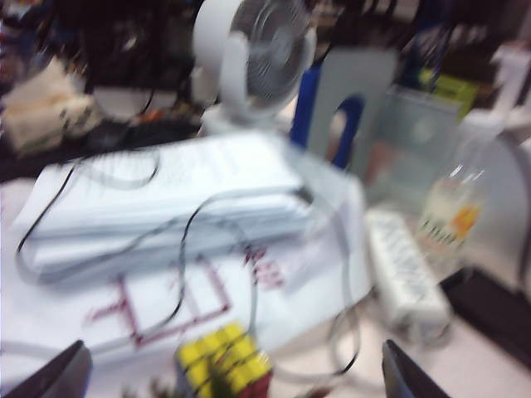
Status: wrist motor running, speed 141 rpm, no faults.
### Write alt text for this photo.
A blurry, cluttered table with a white fan, a stack of white sheets, cables and a colorful cube.

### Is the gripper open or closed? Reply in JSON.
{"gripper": "open"}

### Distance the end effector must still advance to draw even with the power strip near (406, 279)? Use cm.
~25.3 centimetres

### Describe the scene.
A blurry view of a cluttered table shows a stack of white paper or similar sheets on a white bag with red markings, with a dark cable running across them. A small colorful cube sits in front, and a white fan stands behind. To the right are a long white object resembling a power strip and a clear pump bottle with an orange and yellow label.

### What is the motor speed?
141 rpm

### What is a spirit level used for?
It is used to check whether a surface is level or upright.

